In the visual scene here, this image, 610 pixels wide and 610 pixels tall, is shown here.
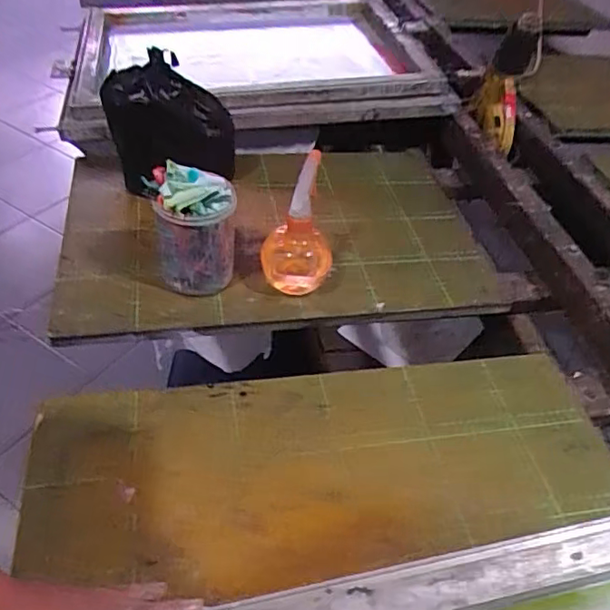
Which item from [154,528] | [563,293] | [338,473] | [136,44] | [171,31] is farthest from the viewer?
[171,31]

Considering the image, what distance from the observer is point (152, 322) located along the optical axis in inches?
26.56

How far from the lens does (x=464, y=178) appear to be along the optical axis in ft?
3.245

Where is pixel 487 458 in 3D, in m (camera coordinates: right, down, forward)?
(0.190, 0.160, 0.587)

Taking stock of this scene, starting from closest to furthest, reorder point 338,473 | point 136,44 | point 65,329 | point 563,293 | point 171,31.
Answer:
1. point 338,473
2. point 65,329
3. point 563,293
4. point 136,44
5. point 171,31

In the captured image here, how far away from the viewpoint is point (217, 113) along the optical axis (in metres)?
0.813

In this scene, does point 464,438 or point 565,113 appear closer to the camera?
point 464,438

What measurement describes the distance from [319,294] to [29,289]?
59.08 inches

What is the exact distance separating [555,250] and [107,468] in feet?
2.099

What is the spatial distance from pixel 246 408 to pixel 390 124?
0.643 meters

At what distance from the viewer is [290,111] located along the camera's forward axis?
0.984 m

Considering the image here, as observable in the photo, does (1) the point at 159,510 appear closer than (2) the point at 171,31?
Yes

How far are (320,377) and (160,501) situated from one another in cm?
21.7

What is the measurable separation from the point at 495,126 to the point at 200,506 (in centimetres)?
83.1

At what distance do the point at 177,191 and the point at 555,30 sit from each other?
142.8 cm

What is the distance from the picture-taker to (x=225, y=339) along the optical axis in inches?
54.76

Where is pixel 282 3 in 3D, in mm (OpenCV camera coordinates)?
(-46, -619, 1161)

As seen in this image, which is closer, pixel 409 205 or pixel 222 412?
pixel 222 412

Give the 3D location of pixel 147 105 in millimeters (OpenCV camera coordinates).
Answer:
(-212, -268, 762)

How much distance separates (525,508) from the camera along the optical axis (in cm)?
55.2

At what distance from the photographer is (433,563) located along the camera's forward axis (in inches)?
17.44

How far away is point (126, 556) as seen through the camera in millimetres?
482

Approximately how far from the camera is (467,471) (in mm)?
575
